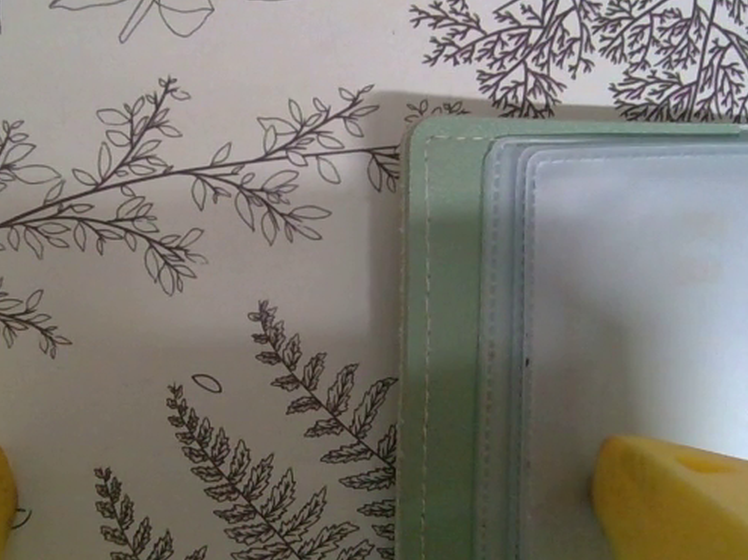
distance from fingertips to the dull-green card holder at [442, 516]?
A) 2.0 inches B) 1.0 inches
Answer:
B)
